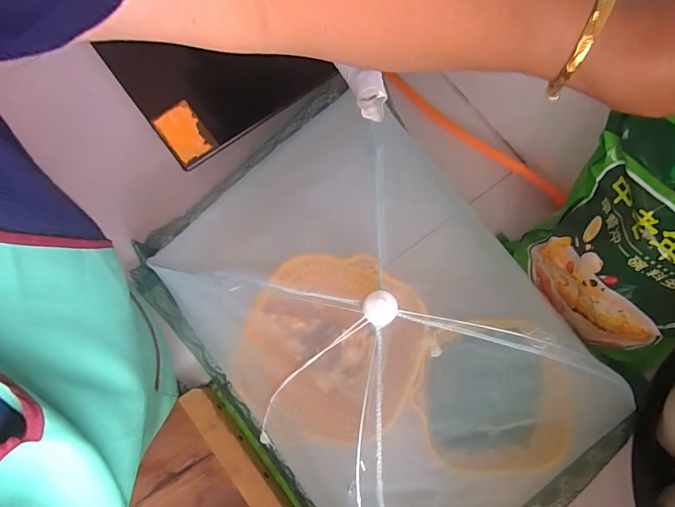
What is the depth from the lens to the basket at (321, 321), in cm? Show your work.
Opposite edges: (236, 349), (425, 349)
Physical span across the view ≈ 22.9 cm
Apparent span = 425 - 236 = 189 px
Focal length ≈ 390 px
Distance = focal length · physical span / apparent span = 390 · 22.9 / 189 = 47.3 cm
